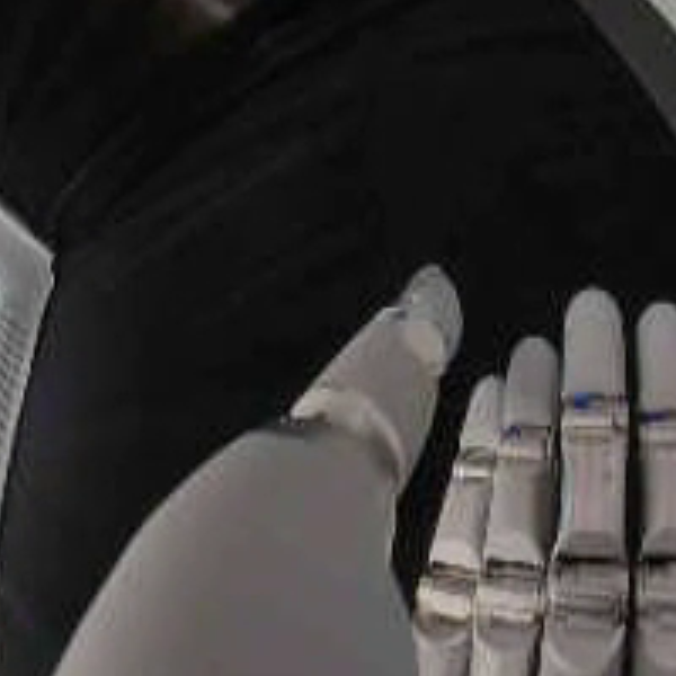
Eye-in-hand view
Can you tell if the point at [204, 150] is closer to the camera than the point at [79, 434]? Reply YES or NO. NO
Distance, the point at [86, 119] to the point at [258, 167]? 0.79 metres
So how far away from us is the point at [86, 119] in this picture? 1.53 metres
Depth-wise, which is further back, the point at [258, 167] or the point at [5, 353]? the point at [5, 353]
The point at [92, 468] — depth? 1.12 metres
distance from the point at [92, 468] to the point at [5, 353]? 0.81 metres
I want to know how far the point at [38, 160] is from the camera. 1.60 metres
